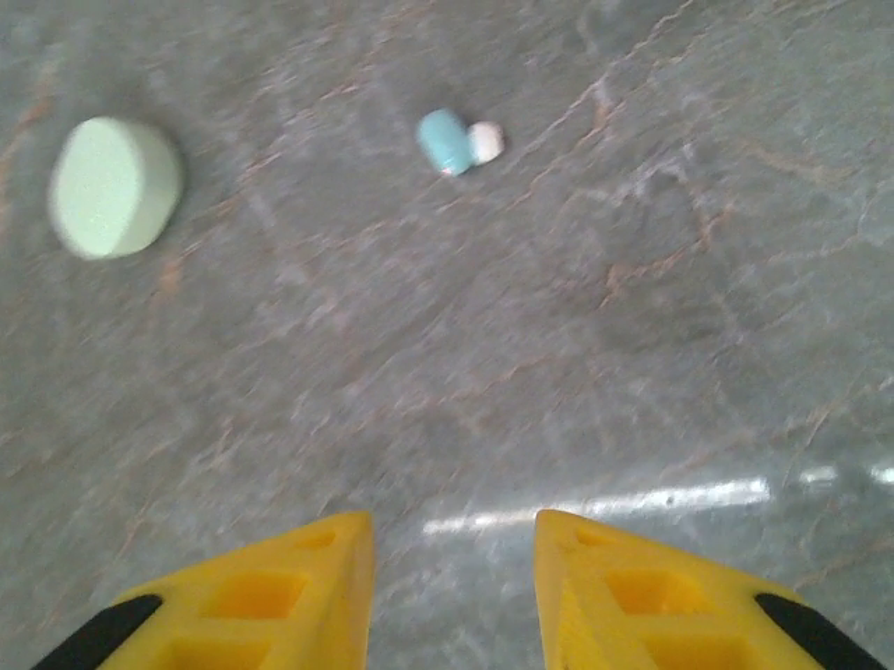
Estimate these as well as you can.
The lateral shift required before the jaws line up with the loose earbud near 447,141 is 0.2 cm left.
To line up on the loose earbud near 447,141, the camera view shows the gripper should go up.
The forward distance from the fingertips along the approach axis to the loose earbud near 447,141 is 11.4 cm.
